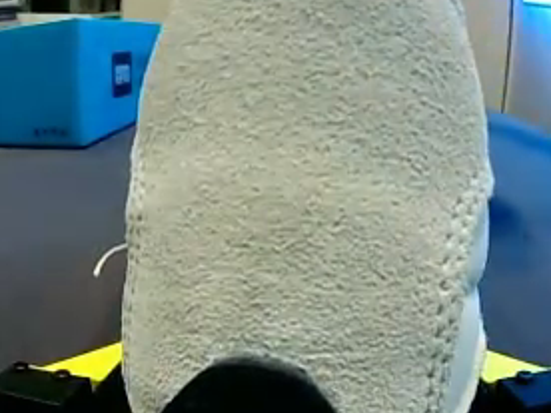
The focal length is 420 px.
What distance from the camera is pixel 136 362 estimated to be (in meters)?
0.063

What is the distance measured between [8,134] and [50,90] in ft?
0.285

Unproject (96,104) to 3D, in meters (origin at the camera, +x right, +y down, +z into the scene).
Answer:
(-0.203, -0.113, 0.438)

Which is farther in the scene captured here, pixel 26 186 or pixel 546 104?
pixel 546 104

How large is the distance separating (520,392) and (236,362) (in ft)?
0.180

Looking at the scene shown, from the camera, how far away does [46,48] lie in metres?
0.382

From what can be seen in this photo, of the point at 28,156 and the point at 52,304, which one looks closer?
the point at 52,304

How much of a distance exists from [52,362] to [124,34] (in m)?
0.449

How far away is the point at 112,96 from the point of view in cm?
47.3

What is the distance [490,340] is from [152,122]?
15.9 cm

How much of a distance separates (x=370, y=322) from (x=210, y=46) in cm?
4.5

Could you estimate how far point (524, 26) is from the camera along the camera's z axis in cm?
173.4

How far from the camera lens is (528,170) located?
15.56 inches

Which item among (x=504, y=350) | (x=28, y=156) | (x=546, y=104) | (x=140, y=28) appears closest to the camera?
(x=504, y=350)

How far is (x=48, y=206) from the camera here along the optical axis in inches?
10.86

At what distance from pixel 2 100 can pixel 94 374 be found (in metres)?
0.459

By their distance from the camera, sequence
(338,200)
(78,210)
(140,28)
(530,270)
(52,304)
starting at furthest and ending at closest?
1. (140,28)
2. (78,210)
3. (530,270)
4. (52,304)
5. (338,200)

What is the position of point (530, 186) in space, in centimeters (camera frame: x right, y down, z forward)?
(23.8, -1.7, 34.5)

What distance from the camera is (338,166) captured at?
0.182 feet

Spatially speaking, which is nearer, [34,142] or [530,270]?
[530,270]

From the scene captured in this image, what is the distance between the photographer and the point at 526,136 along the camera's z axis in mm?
566

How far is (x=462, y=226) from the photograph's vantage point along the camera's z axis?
5.6 cm

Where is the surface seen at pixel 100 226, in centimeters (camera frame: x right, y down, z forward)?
(-11.0, 1.3, 24.9)
